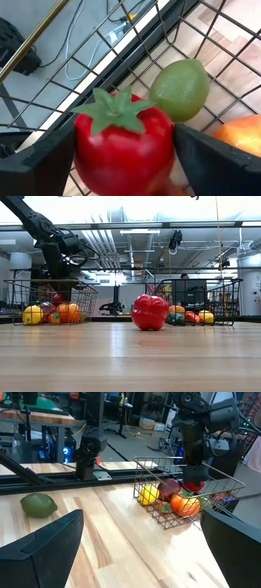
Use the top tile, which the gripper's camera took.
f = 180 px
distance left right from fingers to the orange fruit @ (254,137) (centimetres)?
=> 8.3 cm to the right
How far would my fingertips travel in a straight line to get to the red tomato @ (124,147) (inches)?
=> Approximately 0.9 in
